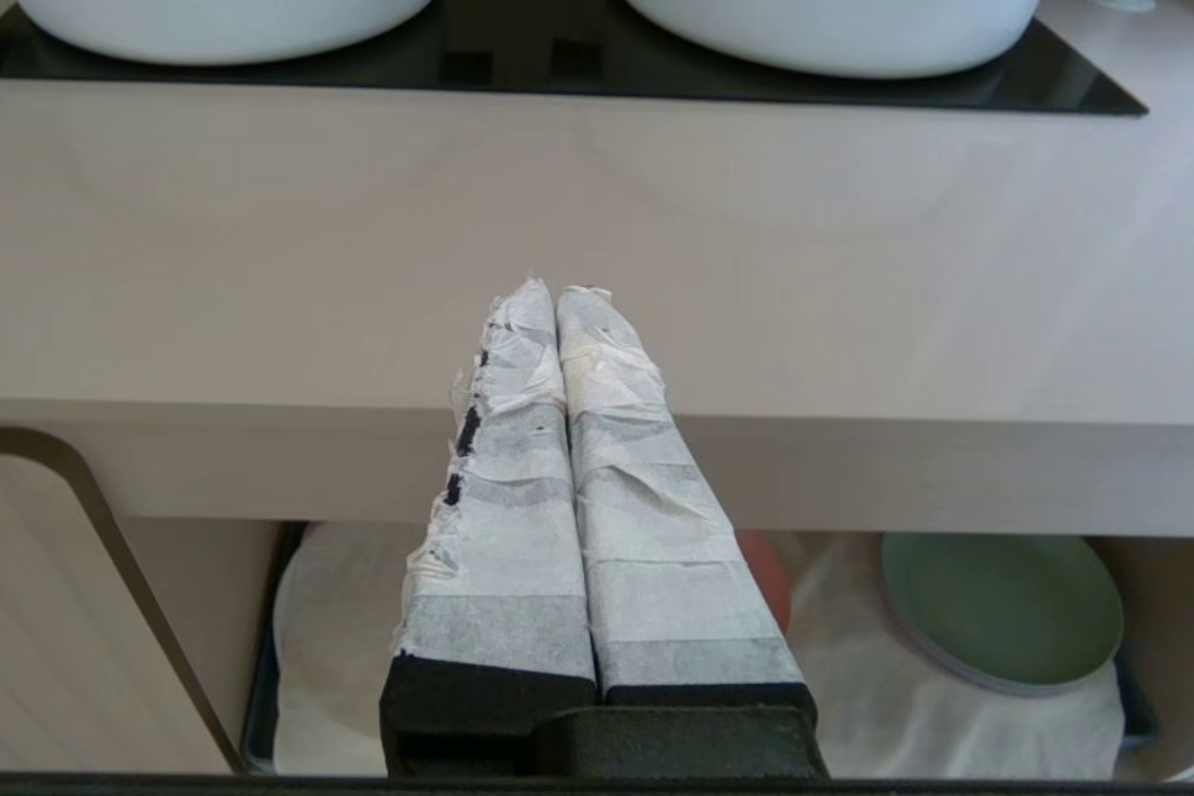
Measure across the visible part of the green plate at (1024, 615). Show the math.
Physical size ≈ 20.3 cm
Edge pixels: (890, 612), (1124, 618)
Size in pixels = sqrt((1124 - 890)^2 + (618 - 612)^2) = 234 px
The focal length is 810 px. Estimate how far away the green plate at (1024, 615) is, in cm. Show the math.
Distance from the camera = focal length * physical size / size in pixels = 810 * 20.3 / 234 = 70.3 cm
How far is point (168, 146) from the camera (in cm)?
47.2
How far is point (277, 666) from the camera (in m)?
0.702
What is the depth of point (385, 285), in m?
0.389
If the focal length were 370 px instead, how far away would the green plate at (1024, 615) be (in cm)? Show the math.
Distance from the camera = focal length * physical size / size in pixels = 370 * 20.3 / 234 = 32.1 cm
